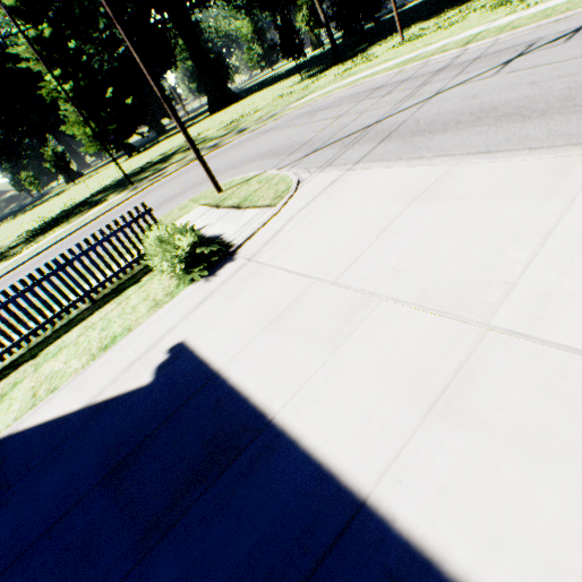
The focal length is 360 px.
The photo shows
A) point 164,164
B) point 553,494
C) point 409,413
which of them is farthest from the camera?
point 164,164

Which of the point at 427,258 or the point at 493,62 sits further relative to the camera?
the point at 493,62

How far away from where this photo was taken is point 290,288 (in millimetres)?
5411

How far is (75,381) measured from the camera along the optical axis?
242 inches

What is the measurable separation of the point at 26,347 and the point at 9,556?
576cm

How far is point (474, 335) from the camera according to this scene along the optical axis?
10.8 feet

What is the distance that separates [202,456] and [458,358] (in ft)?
8.65

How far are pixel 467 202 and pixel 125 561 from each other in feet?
18.1

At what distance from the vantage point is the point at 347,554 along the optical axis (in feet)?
7.96

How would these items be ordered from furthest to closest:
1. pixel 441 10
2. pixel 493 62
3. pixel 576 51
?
pixel 441 10 > pixel 493 62 > pixel 576 51

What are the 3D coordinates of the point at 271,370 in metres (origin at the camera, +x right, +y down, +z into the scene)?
(-0.22, 0.91, 4.18)

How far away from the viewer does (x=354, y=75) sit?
19.6 metres

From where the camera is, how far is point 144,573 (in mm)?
2983

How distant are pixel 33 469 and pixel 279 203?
6.35 m

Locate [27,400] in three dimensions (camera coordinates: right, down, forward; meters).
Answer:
(-4.47, 1.85, 6.38)

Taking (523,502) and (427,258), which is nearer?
(523,502)

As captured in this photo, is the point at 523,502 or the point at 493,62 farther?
the point at 493,62

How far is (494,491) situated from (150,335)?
17.8ft

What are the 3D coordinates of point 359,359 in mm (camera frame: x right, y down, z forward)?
(711, 702, 3709)

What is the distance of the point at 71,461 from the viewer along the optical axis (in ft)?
14.8

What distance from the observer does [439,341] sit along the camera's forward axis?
11.2 ft

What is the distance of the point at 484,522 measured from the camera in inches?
87.1

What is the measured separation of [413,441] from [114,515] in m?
2.93
